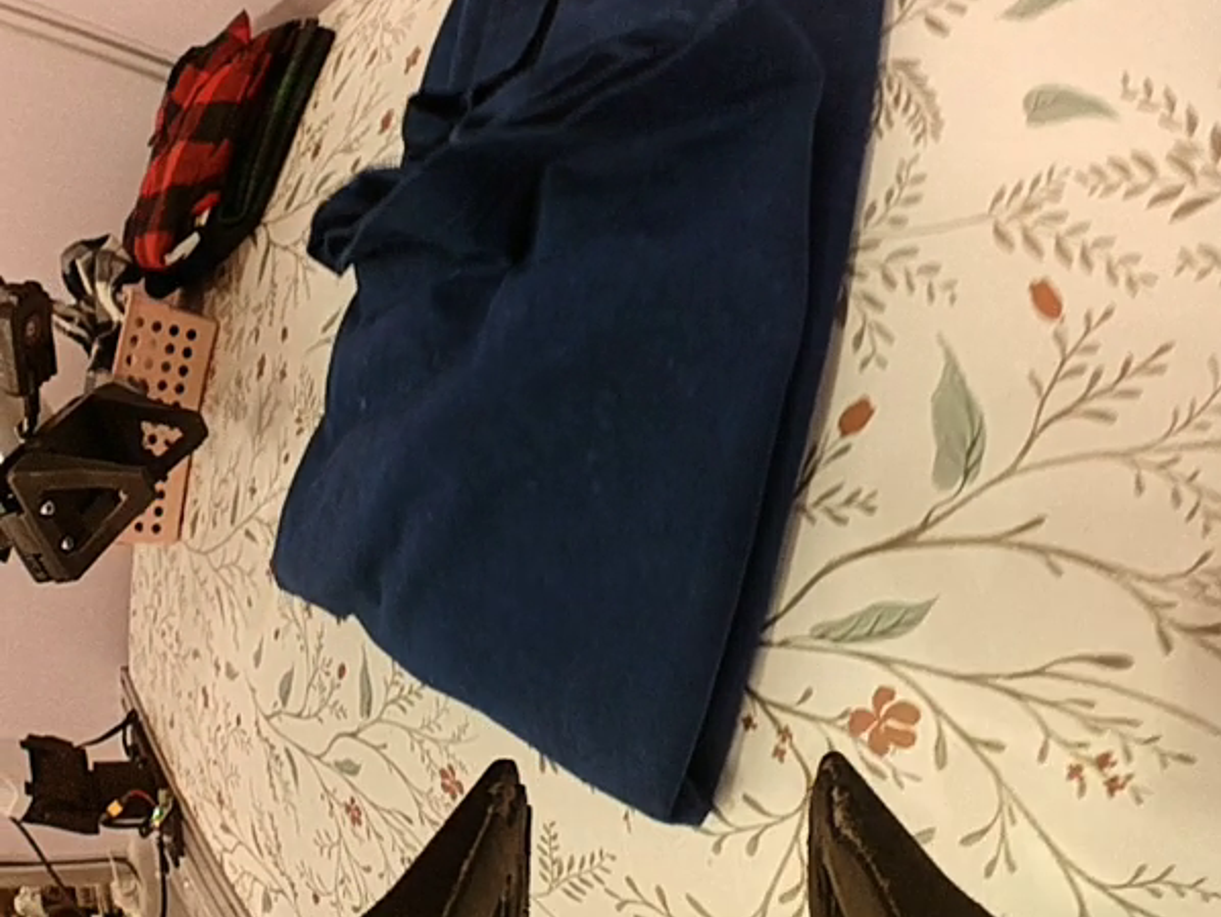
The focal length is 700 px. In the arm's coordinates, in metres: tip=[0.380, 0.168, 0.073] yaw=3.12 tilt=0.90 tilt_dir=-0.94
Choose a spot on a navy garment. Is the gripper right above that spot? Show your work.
Navy garment: pixel (542, 491)
Spot straight below the gripper: (842, 715)
Error right in the picture ≈ -0.071 m
Error up in the picture ≈ 0.056 m
Picture right, in the arm's axes = (cos(yaw), sin(yaw)) = (cos(3.12), sin(3.12)) = (-1.000, 0.022)
Picture up, in the arm's axes = (-sin(yaw), cos(yaw)) = (-0.022, -1.000)
Move = error right × picture right + error up × picture up = -0.071 × (-1.000, 0.022) + 0.056 × (-0.022, -1.000) = (0.070, -0.058) m
New position = tip + move = (0.380, 0.168) + (0.070, -0.058) = (0.450, 0.110) m
Distance to move = √(0.070² + (-0.058)²) = 0.091 m
Lined up (within 0.02 m)? 0.091 ≥ 0.02, so no
